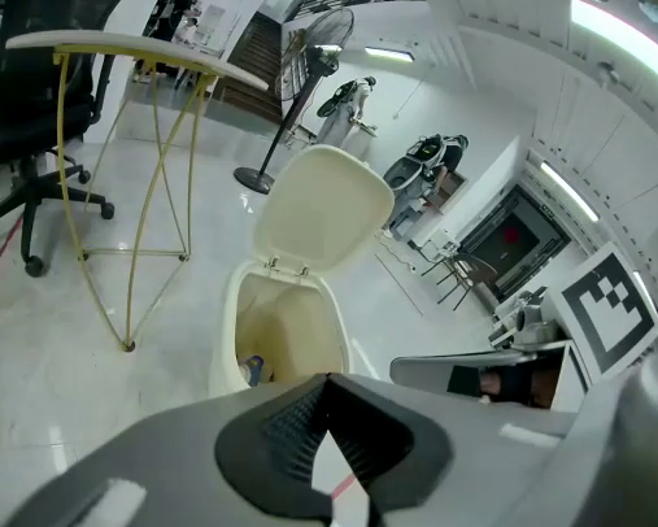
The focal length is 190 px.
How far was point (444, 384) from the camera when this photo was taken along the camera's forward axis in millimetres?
111

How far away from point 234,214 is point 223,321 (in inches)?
39.61

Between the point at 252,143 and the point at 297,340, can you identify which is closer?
the point at 297,340

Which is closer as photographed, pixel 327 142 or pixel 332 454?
pixel 332 454

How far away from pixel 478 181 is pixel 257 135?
2849mm

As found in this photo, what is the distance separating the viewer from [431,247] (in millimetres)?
3005

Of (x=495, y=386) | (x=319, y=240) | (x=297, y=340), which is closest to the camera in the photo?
(x=495, y=386)

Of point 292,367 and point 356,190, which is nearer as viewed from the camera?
point 356,190

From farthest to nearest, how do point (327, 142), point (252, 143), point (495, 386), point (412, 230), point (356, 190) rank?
point (327, 142), point (412, 230), point (252, 143), point (356, 190), point (495, 386)

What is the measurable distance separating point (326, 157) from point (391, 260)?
6.229ft

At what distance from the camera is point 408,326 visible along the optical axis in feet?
4.22

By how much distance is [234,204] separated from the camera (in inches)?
45.23

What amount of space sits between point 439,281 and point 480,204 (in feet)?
6.37

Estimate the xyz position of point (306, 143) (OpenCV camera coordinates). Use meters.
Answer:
(-0.362, -2.006, 3.012)

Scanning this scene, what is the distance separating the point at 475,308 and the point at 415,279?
6.969 feet

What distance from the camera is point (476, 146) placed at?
2.24 m

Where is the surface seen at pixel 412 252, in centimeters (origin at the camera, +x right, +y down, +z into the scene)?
(122.9, -17.6, 278.0)

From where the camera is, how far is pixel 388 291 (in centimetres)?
148.9

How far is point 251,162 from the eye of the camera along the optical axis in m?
1.75

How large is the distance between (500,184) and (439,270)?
82.47 inches

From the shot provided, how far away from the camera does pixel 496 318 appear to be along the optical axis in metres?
3.65

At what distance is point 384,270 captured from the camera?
172.5 cm

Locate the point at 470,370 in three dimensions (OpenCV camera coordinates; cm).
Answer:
(9.3, 6.8, 10.0)
